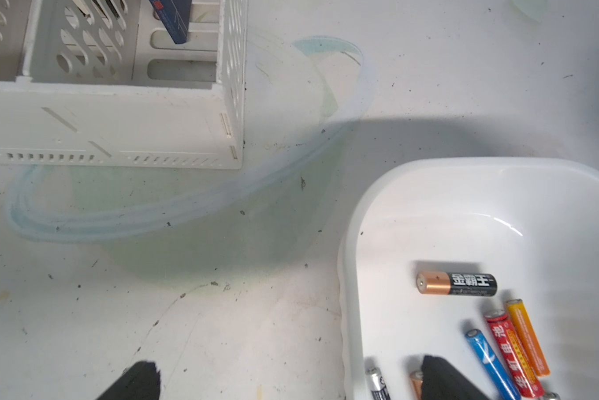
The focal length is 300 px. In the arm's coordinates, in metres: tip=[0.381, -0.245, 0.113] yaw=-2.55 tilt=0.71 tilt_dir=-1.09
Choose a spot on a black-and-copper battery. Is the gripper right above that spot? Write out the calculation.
Black-and-copper battery: pixel (460, 284)
Going straight down, the gripper lands at: (275, 314)
Gap right in the picture ≈ 0.118 m
Gap up in the picture ≈ 0.017 m
Picture right, in the arm's axes = (cos(yaw), sin(yaw)) = (cos(-2.55), sin(-2.55)) = (-0.830, -0.558)
Picture up, in the arm's axes = (-sin(yaw), cos(yaw)) = (0.558, -0.830)
Move = gap right · picture right + gap up · picture up = 0.118 · (-0.830, -0.558) + 0.017 · (0.558, -0.830) = (-0.088, -0.080) m
Goal = tip + move = (0.381, -0.245) + (-0.088, -0.080) = (0.293, -0.325) m
Length of the move = √((-0.088)² + (-0.080)²) = 0.119 m
Lined up (within 0.02 m)? 0.119 ≥ 0.02, so no
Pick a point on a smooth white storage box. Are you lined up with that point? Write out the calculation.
Smooth white storage box: pixel (533, 221)
Going straight down, the gripper lands at: (275, 314)
Gap right in the picture ≈ 0.181 m
Gap up in the picture ≈ 0.056 m
Picture right, in the arm's axes = (cos(yaw), sin(yaw)) = (cos(-2.55), sin(-2.55)) = (-0.830, -0.558)
Picture up, in the arm's axes = (-sin(yaw), cos(yaw)) = (0.558, -0.830)
Move = gap right · picture right + gap up · picture up = 0.181 · (-0.830, -0.558) + 0.056 · (0.558, -0.830) = (-0.119, -0.147) m
Goal = tip + move = (0.381, -0.245) + (-0.119, -0.147) = (0.262, -0.392) m
Length of the move = √((-0.119)² + (-0.147)²) = 0.189 m
Lined up (within 0.02 m)? 0.189 ≥ 0.02, so no
